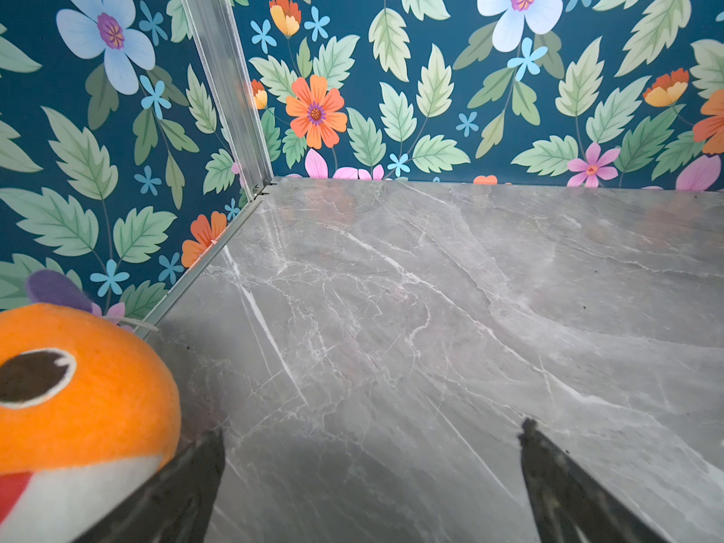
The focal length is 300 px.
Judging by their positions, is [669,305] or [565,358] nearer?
[565,358]

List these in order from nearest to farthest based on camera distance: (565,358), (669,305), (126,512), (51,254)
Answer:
1. (126,512)
2. (565,358)
3. (669,305)
4. (51,254)

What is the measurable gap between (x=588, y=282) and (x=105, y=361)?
1.092ft

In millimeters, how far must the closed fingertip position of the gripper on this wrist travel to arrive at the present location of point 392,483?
88

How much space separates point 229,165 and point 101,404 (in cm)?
38.9

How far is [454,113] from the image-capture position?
1.284ft

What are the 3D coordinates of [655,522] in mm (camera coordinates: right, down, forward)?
(142, 113, 139)

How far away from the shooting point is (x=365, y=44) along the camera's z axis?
14.62 inches

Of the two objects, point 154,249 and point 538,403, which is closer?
point 538,403

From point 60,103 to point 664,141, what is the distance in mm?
620

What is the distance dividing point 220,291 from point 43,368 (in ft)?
0.545

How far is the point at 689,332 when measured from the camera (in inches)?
8.36

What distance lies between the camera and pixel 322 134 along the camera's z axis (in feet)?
1.474

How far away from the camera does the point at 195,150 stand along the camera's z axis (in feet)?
1.287

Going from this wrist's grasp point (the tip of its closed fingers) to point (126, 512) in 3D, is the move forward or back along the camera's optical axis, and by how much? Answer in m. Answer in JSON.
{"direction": "back", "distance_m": 0.028}

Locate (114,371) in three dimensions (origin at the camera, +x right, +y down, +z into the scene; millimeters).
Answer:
(-105, 40, 135)

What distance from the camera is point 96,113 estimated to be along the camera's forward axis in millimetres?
285

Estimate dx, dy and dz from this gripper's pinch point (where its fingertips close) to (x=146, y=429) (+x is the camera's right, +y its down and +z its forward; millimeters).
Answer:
(-95, 11, 37)

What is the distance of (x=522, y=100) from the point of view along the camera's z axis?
14.34 inches

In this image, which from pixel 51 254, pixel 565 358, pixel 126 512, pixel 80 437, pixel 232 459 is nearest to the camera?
pixel 126 512

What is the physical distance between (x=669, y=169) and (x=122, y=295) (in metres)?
0.648

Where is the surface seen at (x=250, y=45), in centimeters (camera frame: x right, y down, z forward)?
(-14.3, -27.6, 40.4)

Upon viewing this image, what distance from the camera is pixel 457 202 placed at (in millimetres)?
372

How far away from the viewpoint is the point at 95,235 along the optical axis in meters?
0.288

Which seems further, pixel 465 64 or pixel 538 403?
pixel 465 64

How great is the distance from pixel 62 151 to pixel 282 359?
0.805 ft

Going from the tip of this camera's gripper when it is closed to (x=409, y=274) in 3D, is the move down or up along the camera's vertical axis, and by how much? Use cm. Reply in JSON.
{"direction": "up", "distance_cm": 4.8}
